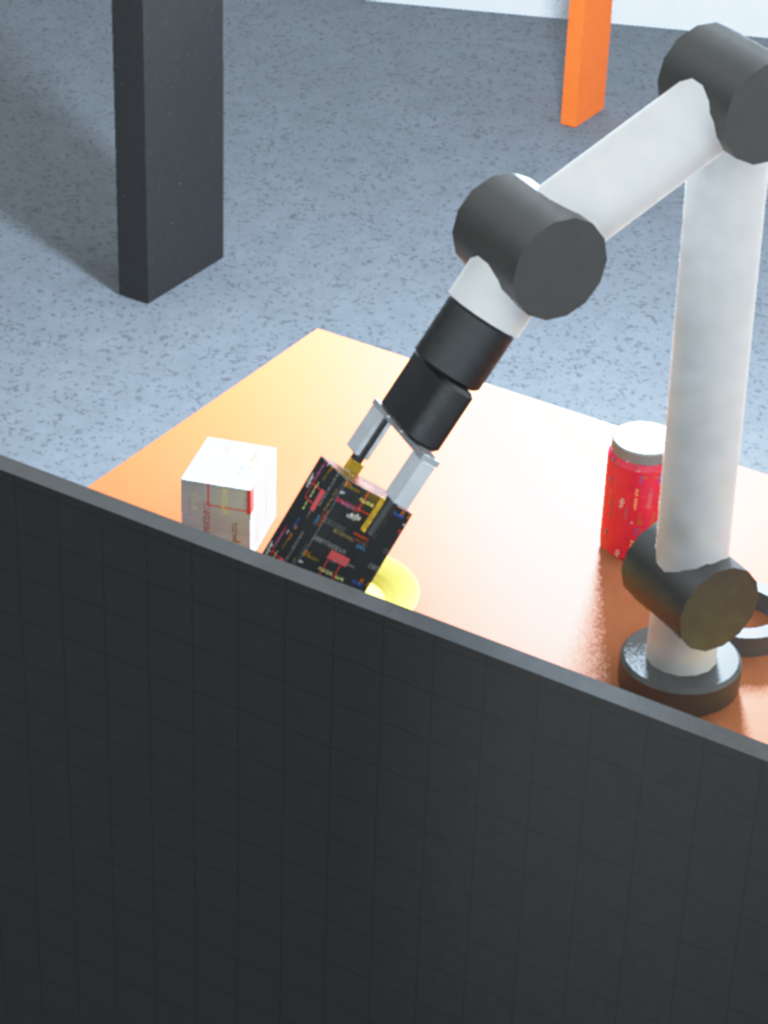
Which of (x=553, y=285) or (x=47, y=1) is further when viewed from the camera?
(x=47, y=1)

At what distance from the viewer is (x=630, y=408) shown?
4.392 meters

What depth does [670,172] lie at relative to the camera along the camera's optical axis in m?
2.114

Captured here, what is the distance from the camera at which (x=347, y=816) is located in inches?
85.02

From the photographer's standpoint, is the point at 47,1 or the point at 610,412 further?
the point at 47,1

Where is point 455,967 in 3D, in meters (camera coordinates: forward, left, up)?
(2.170, -0.062, -0.395)

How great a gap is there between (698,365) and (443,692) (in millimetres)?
433

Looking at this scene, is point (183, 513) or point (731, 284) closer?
point (731, 284)

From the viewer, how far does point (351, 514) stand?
7.012ft

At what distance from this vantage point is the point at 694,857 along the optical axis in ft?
6.441

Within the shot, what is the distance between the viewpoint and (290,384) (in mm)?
2991

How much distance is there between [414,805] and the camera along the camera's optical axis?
83.01 inches

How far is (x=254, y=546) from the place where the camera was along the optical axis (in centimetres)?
266.7

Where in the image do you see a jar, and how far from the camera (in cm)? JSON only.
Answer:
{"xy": [631, 485], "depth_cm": 262.7}

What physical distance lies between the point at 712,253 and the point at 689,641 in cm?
40.1

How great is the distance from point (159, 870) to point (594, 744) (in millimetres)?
544

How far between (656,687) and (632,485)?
0.278m

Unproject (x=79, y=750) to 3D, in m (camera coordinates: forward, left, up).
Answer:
(2.318, 0.282, -0.221)
